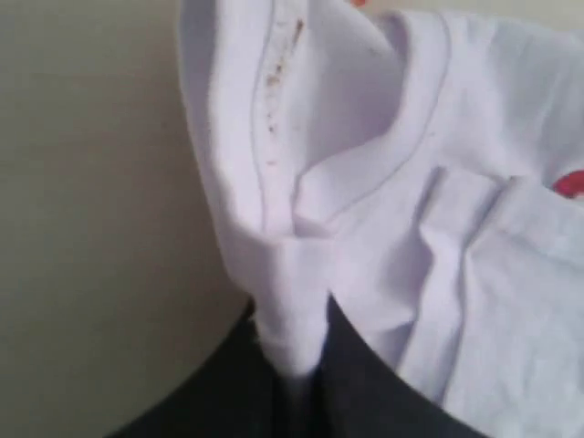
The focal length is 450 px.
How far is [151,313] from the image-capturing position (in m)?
0.140

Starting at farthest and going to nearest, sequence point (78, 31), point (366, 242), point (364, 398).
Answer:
point (366, 242)
point (78, 31)
point (364, 398)

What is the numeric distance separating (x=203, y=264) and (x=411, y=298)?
0.080m

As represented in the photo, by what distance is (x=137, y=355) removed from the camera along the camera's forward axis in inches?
5.48

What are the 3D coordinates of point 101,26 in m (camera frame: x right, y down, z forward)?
(-0.055, -0.050, 0.132)

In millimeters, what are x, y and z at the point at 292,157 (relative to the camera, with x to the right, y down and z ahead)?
(1, -15, 158)

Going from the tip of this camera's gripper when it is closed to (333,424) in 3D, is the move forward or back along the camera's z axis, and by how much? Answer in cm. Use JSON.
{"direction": "back", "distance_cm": 5.9}

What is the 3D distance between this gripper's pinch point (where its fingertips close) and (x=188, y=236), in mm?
47

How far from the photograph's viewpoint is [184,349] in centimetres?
14.5

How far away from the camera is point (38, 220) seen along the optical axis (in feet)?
0.417

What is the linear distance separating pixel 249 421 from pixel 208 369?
0.019 m

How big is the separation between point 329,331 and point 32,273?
0.088 metres

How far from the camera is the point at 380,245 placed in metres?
0.172

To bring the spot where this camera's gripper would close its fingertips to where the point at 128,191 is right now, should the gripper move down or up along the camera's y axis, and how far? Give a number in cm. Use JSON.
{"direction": "up", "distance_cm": 3.4}

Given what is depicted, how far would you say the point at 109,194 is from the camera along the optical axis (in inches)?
5.30

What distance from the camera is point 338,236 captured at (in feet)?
0.537

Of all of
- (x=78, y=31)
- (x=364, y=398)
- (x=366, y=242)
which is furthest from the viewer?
(x=366, y=242)

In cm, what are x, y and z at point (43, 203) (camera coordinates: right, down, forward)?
(-6.9, 0.1, 12.7)

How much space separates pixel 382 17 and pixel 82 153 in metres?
0.118

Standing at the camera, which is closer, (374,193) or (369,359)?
(369,359)

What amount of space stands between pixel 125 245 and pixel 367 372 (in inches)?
3.49

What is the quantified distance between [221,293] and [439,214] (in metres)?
0.092

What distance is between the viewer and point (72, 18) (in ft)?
0.421

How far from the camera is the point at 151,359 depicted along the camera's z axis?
141 mm

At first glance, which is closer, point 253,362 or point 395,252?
point 253,362

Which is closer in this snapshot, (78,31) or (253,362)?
(253,362)

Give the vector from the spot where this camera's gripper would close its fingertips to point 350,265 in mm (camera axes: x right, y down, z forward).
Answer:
(21, -7, 47)
